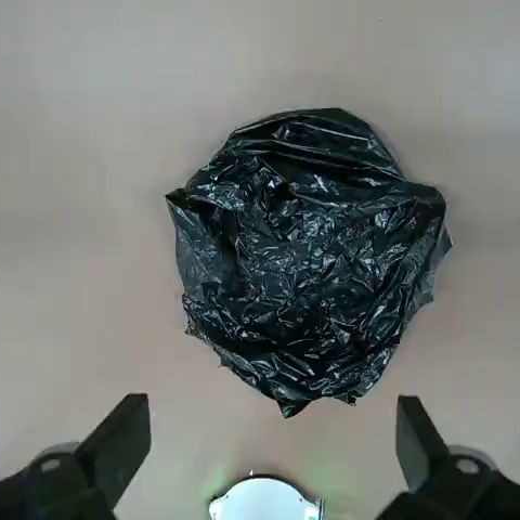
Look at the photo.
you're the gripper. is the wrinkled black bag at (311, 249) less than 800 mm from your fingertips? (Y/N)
Y
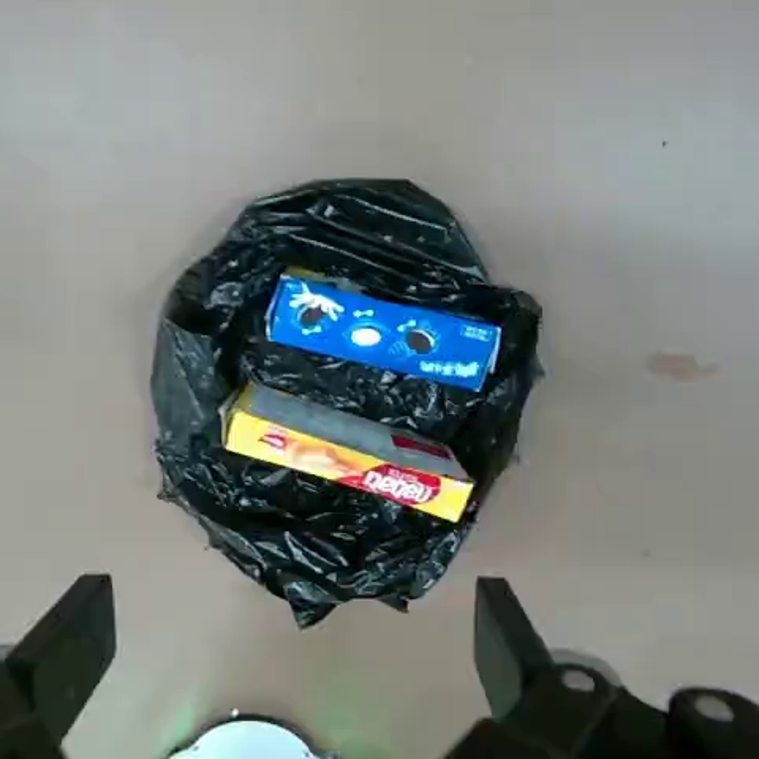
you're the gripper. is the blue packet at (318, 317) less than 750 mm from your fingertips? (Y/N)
Y
